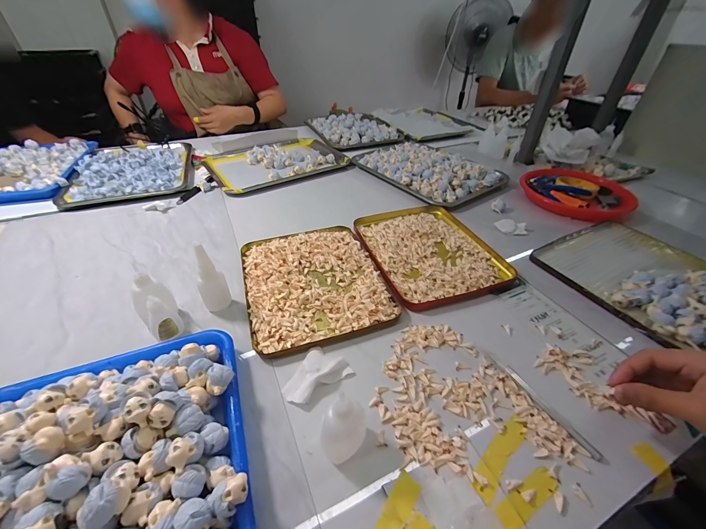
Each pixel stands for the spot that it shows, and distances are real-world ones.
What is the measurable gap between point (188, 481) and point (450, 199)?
24.78 inches

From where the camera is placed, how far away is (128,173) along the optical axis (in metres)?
0.756

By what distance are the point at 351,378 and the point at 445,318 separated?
15.9cm

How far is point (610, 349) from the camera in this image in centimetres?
37.5

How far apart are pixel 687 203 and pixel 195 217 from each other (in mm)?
1123

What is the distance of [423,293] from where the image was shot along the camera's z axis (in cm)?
44.3

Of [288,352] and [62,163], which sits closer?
[288,352]

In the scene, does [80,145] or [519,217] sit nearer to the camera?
[519,217]

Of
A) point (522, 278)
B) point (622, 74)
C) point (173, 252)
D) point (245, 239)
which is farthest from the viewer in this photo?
point (622, 74)

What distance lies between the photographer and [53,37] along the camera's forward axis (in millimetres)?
1568

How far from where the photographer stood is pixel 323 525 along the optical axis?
9.70 inches

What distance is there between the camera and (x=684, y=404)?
24.6 centimetres

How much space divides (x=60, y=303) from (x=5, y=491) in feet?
0.985

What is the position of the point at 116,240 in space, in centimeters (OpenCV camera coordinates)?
(-44.2, -4.4, 56.0)

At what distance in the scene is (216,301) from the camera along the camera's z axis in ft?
1.336

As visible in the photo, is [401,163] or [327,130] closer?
[401,163]

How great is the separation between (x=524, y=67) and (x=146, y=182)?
1.679m

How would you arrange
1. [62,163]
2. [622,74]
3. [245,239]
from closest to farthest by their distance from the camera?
[245,239]
[62,163]
[622,74]

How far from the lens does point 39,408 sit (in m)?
0.264

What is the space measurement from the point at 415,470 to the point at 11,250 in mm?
734

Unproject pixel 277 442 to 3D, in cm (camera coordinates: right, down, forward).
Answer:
(-7.4, 17.5, 29.3)

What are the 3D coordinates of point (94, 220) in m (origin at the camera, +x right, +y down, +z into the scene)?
(-0.519, -0.088, 0.602)

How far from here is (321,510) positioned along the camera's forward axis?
25.5 centimetres
